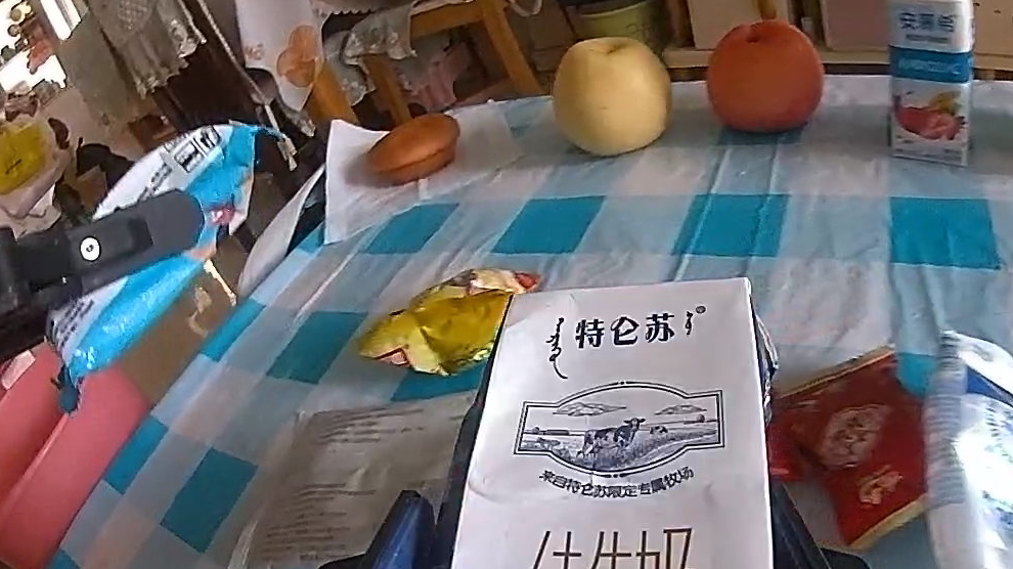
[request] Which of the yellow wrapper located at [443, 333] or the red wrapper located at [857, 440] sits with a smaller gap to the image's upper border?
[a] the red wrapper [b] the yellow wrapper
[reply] [b] the yellow wrapper
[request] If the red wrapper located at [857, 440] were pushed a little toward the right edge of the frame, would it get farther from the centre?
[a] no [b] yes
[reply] [b] yes
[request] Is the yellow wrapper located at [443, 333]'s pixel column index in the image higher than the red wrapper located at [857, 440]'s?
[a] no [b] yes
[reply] [a] no
